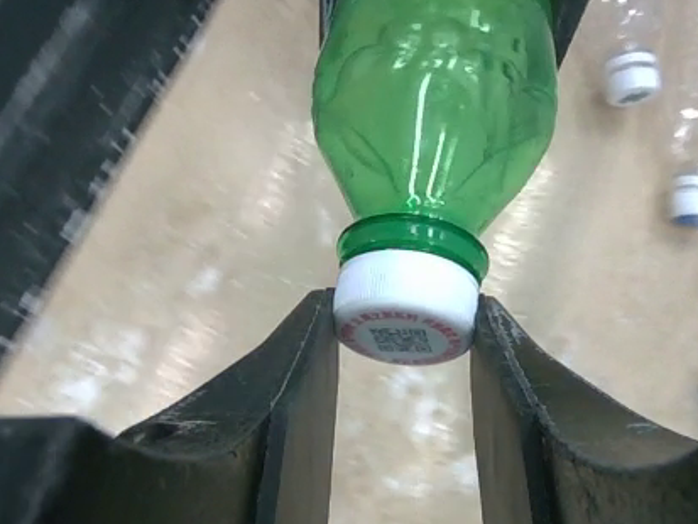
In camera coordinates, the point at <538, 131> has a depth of 6 inches.
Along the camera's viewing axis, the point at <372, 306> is 5 inches out.
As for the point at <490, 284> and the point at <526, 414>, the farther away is the point at <490, 284>.
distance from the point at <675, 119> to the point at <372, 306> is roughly 12 inches
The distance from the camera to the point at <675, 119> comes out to 14 inches.
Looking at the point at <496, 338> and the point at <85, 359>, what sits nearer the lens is the point at <496, 338>.
